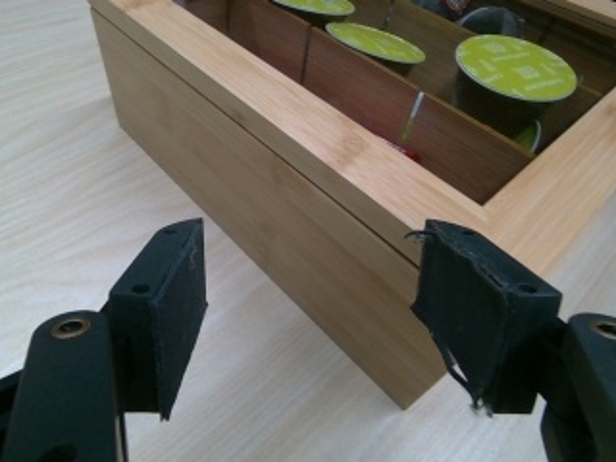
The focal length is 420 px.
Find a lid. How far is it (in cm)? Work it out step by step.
Position in the image: (509, 64)
Edge pixels: (457, 48), (574, 87)
Apparent size = sqrt((574 - 457)^2 + (87 - 48)^2) = 123 px
Physical size ≈ 5.3 cm
Depth = focal length * physical size / apparent size = 420 * 5.3 / 123 = 18.1 cm
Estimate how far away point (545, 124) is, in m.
0.203
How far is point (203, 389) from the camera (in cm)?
16.9
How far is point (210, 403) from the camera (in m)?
0.166
